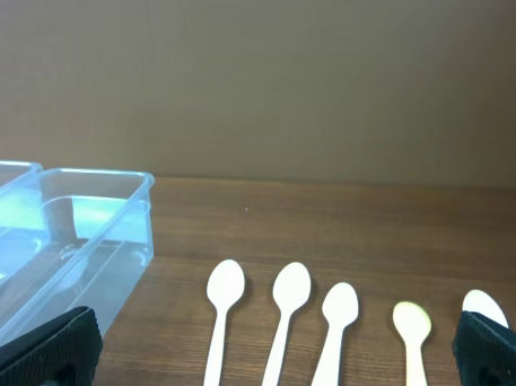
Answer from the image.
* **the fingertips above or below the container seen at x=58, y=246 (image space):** below
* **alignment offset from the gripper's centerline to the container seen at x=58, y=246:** left by 27 centimetres, down by 17 centimetres
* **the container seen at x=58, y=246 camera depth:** 44 centimetres
